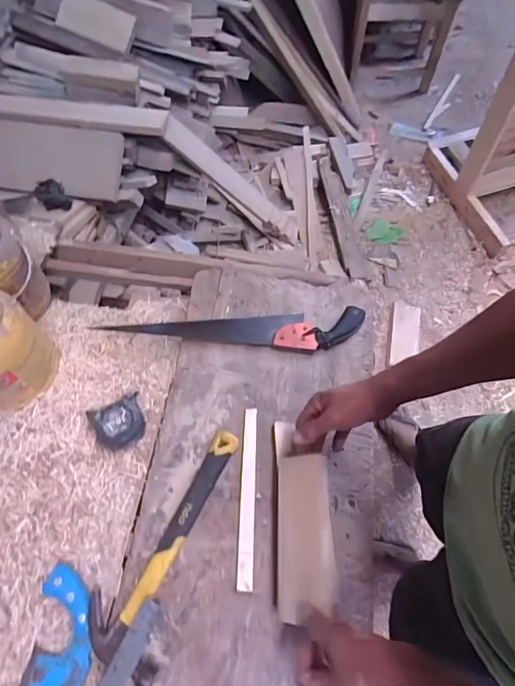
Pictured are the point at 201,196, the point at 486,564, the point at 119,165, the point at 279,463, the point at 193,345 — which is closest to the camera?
the point at 486,564

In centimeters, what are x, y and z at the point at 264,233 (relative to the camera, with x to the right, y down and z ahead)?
(2.2, -46.9, 169.4)

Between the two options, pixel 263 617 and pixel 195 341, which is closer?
pixel 263 617

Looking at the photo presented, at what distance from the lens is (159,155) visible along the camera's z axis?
1.29 m

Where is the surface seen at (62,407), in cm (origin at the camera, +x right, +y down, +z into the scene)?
(-34.4, 11.0, 69.8)

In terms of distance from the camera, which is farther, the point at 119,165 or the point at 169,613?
the point at 119,165

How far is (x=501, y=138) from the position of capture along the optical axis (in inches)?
66.65

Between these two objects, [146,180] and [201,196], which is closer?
[146,180]

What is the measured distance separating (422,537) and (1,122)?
1.75 meters

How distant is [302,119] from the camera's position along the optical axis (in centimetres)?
201.1

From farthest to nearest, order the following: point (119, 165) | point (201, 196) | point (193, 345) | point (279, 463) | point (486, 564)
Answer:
point (201, 196) → point (119, 165) → point (193, 345) → point (279, 463) → point (486, 564)

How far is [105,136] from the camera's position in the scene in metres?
1.15

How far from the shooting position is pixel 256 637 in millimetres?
557

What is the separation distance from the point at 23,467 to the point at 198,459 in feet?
0.93

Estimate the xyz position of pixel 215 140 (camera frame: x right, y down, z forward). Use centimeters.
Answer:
(-18.9, -89.1, 172.0)

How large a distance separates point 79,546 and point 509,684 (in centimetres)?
56.7

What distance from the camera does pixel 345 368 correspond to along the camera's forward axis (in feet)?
2.46

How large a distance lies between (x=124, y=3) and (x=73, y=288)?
906 mm

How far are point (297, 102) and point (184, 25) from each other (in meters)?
0.77

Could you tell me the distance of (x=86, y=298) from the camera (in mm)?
1223

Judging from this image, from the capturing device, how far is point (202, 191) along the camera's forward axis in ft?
4.95

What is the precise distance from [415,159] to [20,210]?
1888 millimetres

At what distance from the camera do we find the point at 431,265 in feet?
5.66
